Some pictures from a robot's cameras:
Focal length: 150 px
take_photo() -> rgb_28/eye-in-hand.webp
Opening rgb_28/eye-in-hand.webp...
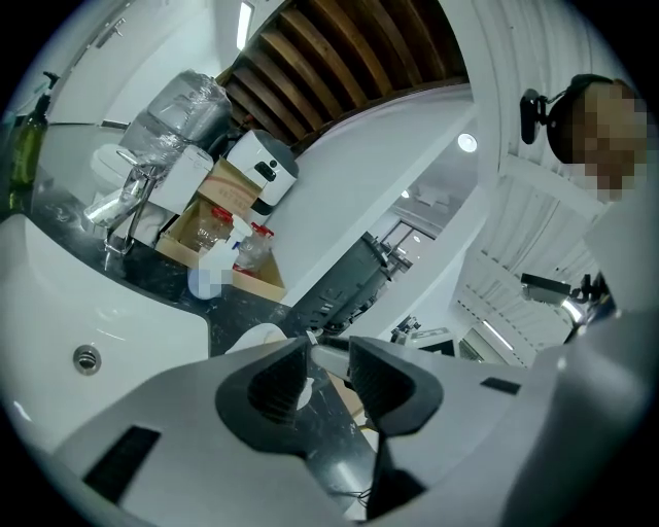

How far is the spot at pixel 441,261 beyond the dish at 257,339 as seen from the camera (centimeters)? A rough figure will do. 93
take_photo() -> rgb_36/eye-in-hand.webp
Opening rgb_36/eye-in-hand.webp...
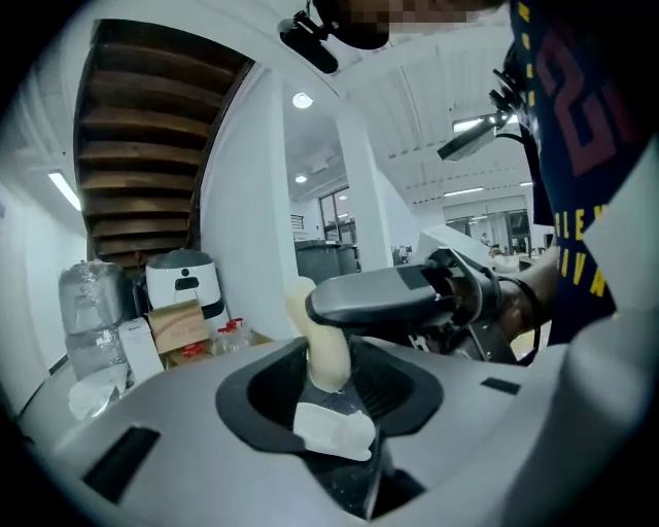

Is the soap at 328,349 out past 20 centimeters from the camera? no
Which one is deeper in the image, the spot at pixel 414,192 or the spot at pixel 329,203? spot at pixel 329,203
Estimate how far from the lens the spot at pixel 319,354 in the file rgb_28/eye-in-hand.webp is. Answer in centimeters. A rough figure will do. 18
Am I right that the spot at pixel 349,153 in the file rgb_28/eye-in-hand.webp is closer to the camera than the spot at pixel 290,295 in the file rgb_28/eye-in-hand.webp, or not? no
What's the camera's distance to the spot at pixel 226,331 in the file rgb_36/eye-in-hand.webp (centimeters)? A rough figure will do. 77
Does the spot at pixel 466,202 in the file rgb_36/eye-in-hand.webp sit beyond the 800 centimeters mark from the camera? no
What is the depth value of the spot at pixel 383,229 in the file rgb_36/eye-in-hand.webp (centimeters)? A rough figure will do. 123
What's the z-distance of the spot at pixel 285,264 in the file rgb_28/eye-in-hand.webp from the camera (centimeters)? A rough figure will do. 89
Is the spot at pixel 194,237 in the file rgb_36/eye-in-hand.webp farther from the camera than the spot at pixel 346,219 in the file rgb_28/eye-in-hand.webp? yes
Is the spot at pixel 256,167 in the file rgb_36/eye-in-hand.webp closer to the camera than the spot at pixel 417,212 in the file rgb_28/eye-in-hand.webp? yes
